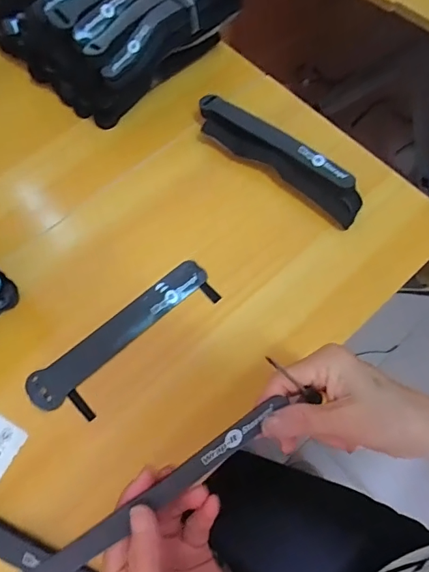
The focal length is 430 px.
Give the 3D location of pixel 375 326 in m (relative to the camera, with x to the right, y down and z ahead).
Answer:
(0.335, 0.085, 0.904)

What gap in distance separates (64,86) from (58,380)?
0.34m

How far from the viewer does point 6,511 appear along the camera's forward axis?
0.36m

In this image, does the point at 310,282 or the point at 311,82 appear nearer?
the point at 310,282

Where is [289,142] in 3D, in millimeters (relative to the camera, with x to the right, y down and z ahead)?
(79, -152, 459)

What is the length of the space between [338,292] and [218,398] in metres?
0.16

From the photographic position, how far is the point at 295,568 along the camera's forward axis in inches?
18.26

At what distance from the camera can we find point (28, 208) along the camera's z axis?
0.48 meters

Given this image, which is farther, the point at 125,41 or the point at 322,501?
the point at 322,501

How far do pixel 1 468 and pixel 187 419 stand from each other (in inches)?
6.56

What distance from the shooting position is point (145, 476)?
10.35 inches

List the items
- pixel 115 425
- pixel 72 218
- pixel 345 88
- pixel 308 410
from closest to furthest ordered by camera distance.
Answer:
pixel 308 410
pixel 115 425
pixel 72 218
pixel 345 88

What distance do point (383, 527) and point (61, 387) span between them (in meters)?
0.38

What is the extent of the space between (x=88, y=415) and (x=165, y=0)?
0.42 m

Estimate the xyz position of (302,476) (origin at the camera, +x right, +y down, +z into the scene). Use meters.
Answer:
(0.103, 0.223, 0.507)

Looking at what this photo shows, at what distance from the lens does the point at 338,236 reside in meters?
0.46

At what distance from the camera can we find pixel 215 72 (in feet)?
1.78

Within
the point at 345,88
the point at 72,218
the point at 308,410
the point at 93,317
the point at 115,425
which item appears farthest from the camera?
the point at 345,88

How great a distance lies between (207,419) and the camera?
1.277 feet

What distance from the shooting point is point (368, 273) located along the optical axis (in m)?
0.45

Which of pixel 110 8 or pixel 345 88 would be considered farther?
pixel 345 88

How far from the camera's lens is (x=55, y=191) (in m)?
0.49

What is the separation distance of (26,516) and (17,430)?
0.238ft
